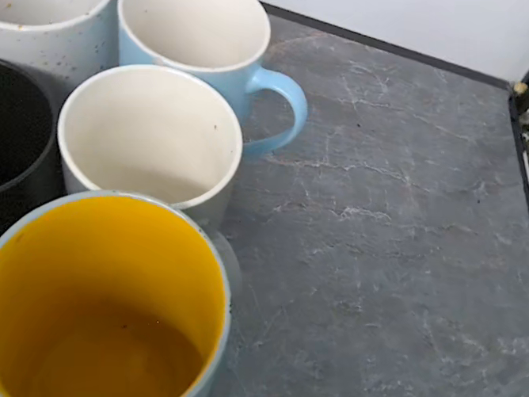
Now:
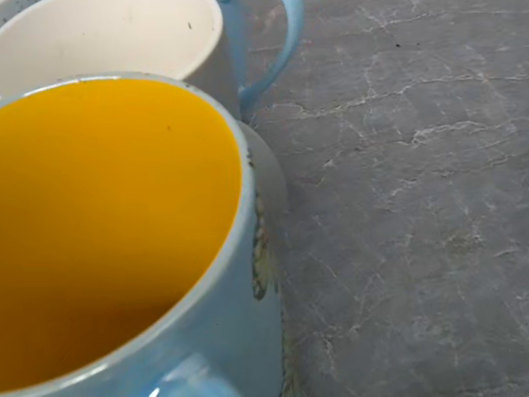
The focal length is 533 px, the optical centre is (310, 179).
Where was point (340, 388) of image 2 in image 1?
[235, 382]
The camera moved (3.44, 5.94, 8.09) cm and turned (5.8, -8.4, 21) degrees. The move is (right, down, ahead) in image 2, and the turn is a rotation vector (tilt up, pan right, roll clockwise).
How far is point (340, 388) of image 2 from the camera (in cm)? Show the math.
In image 1: (235, 382)
Lens distortion: small, but non-square pixels can throw off triangulation
Depth by eye ≈ 19.8 cm
